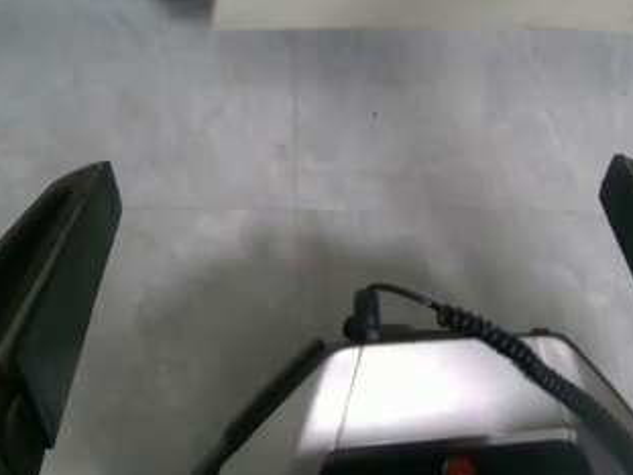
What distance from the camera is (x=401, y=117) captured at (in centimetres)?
86.5

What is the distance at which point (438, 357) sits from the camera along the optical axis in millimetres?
599

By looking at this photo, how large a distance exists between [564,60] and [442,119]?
0.223 meters

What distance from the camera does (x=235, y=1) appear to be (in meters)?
0.722

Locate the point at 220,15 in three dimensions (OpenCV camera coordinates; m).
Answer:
(-0.110, -0.255, 0.755)

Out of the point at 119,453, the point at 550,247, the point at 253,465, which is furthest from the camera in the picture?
the point at 550,247

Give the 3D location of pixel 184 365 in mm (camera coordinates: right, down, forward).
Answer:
(-152, 147, 770)

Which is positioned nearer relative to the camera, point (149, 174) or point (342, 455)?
point (342, 455)

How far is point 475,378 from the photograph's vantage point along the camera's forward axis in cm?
60.5

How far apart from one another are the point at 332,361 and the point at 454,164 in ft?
1.312

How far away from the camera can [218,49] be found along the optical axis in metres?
0.813

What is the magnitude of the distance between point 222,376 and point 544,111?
56.3 cm

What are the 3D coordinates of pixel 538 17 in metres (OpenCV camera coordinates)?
(0.274, -0.272, 0.811)

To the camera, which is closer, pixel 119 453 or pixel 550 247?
pixel 119 453

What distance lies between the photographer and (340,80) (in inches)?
33.44

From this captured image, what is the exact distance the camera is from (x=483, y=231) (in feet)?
2.874

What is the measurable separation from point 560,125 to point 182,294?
22.30 inches

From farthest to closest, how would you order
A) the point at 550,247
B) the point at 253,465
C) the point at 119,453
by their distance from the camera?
the point at 550,247 → the point at 119,453 → the point at 253,465

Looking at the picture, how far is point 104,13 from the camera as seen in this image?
77.9 cm

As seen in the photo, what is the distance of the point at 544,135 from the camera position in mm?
918

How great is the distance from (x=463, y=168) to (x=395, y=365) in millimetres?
376

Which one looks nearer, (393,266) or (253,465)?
(253,465)

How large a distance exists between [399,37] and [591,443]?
0.543 m
